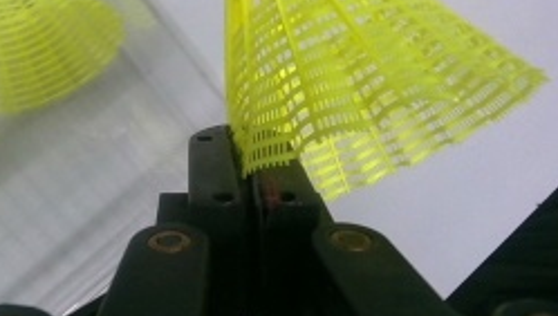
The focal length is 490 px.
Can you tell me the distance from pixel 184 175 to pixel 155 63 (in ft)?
0.187

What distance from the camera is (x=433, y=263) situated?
31.0cm

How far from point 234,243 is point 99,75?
163mm

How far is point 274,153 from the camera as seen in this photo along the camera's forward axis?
0.106 metres

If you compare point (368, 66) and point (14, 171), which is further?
point (14, 171)

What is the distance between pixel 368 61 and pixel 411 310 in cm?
5.5

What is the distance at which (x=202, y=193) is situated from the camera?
0.298 ft

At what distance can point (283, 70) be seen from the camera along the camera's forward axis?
0.103 m

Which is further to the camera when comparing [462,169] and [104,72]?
[462,169]

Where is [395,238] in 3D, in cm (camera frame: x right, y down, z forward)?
(6.8, 4.8, 29.8)

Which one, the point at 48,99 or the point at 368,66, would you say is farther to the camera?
the point at 48,99

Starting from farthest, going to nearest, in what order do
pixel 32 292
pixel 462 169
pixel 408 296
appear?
pixel 462 169 → pixel 32 292 → pixel 408 296

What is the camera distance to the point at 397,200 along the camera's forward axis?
0.996ft

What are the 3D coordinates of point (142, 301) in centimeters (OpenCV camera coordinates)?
(-1.9, 2.0, 6.3)

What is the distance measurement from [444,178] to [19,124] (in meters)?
0.253

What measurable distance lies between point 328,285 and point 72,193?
0.164m

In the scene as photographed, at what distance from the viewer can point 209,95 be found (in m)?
0.251

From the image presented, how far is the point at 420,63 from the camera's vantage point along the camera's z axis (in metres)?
0.104

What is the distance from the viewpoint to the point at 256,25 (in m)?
0.107

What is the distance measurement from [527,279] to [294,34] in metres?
0.329

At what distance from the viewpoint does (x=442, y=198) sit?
323 mm

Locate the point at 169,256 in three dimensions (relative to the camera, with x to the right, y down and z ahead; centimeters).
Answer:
(-1.7, 1.6, 7.5)

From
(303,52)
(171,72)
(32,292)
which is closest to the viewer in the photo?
(303,52)
